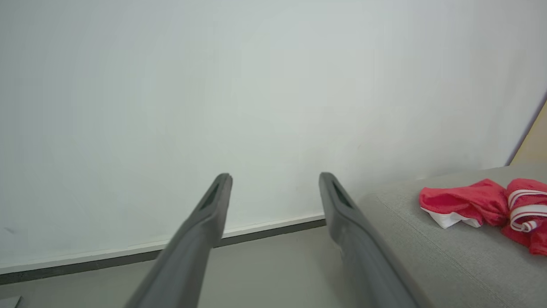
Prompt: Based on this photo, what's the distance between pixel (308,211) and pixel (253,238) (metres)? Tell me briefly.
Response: approx 0.240 m

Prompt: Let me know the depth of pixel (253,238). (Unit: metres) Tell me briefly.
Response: 0.806 m or so.

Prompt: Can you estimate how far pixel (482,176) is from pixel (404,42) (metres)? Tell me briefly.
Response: About 0.488 m apart.

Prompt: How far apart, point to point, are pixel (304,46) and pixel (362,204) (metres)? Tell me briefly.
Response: About 0.460 m.

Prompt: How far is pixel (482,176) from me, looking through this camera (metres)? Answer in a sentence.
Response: The depth is 0.665 m.

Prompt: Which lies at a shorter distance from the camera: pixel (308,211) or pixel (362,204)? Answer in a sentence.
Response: Pixel (362,204) is closer.

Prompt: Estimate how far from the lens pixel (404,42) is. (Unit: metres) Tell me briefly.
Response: Estimated at 0.682 m.

